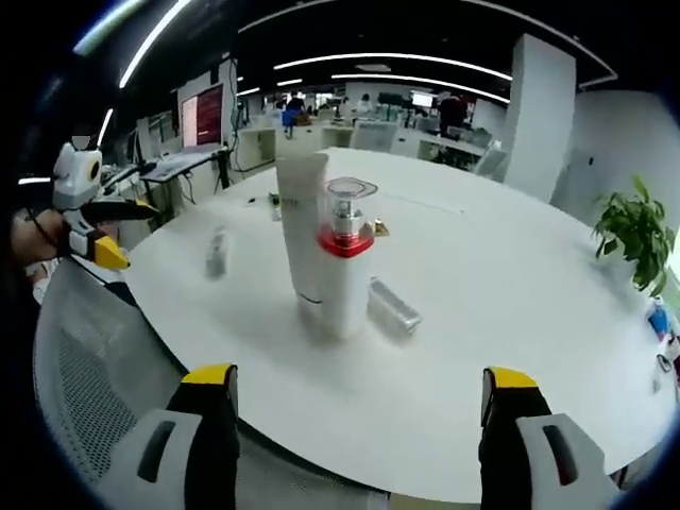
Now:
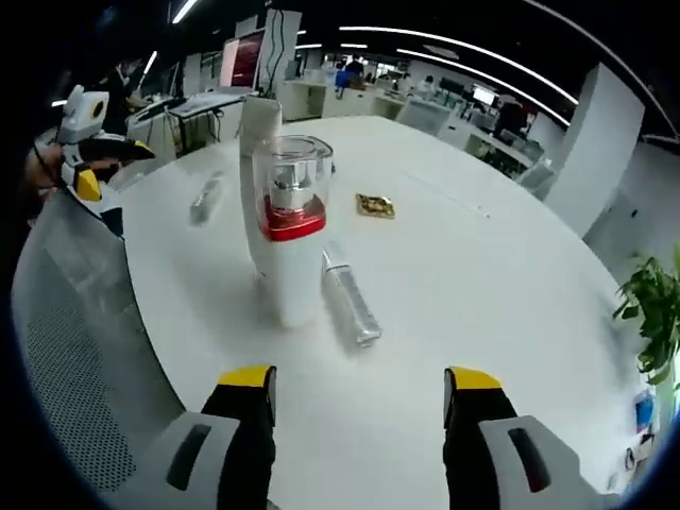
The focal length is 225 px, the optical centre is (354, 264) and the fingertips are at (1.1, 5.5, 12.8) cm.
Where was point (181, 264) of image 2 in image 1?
[214, 314]
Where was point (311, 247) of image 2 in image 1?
[366, 258]
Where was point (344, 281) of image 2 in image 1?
[377, 288]
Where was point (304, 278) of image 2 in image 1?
[360, 286]
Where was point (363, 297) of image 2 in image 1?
[396, 295]
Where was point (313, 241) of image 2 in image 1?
[367, 254]
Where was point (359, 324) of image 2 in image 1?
[401, 317]
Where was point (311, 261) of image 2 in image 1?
[365, 270]
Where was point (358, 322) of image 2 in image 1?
[399, 315]
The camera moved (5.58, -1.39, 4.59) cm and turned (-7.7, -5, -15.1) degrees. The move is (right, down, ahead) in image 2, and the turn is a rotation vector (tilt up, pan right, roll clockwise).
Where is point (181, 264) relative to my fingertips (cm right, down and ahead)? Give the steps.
In image 1: (214, 314)
Lens distortion: too large to triangulate
Depth by eye ≈ 23.0 cm
Right of the camera ≈ -22.6 cm
Down from the camera ≈ -0.1 cm
Offset = (right, down, depth) - fingertips = (-22.6, -0.1, 23.0) - (1.1, 5.5, 12.8) = (-23.7, -5.6, 10.2) cm
Between the fingers? no
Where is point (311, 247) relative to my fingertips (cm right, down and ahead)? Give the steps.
In image 1: (366, 258)
Lens distortion: small
Corrected for the turn = (366, 258) rotated by (7.7, 5, 15.1) degrees = (391, 234)
Parallax in x = 391 - 311 = 80 px
Pixels from centre = 391 - 354 = 37 px
Depth = (focal length × move right - pixels from centre × move ahead) / parallax = (225 × 5.58 - 37 × 4.59) / 80 = (1255.5 - 169.83) / 80 = 1085.67 / 80 = 13.6 cm
Right of the camera = (x - centre x) × depth / focal length = (311 - 354) × 13.6 / 225 = -2.6 cm
Down from the camera = (y - centre y) × depth / focal length = (247 - 264) × 13.6 / 225 = -1.0 cm
Offset = (right, down, depth) - fingertips = (-2.6, -1.0, 13.6) - (1.1, 5.5, 12.8) = (-3.7, -6.5, 0.8) cm
Between the fingers? no
